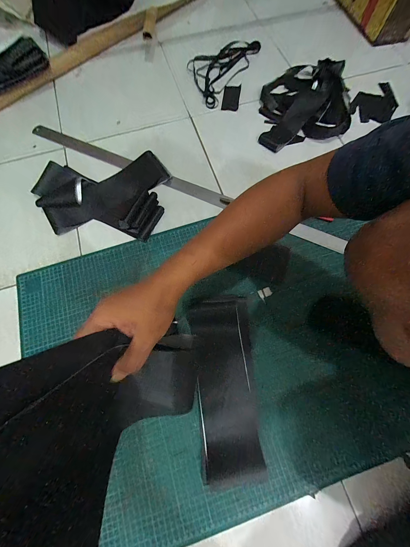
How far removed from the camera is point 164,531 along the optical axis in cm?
38.7

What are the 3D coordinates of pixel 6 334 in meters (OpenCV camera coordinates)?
(-0.439, 0.134, 0.485)

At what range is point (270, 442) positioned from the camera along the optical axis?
1.419 feet

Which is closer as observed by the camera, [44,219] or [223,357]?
[223,357]

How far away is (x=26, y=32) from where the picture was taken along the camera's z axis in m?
0.780

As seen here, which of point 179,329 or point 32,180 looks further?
point 32,180

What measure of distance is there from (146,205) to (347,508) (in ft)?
2.459

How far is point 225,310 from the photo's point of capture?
497 millimetres

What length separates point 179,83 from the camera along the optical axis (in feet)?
2.324

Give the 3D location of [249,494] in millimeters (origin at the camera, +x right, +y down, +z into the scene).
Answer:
(82, 405, 401)

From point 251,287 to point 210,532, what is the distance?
1.484 feet

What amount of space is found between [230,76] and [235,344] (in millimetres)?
888

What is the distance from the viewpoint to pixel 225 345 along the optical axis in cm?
48.9

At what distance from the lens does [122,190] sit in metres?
0.590

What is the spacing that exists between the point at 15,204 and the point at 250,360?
0.714 meters

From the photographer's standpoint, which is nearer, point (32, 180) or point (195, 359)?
point (195, 359)

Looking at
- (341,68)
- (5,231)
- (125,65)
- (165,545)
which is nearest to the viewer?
(165,545)

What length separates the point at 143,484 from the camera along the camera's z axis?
411 mm

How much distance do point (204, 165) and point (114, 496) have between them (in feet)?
2.572

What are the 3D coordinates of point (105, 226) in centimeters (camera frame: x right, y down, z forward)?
(-26.0, -12.1, 56.9)

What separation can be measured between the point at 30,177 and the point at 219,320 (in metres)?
0.649

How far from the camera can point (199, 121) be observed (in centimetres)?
69.5

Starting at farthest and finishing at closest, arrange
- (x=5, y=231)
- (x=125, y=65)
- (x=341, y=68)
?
1. (x=125, y=65)
2. (x=341, y=68)
3. (x=5, y=231)
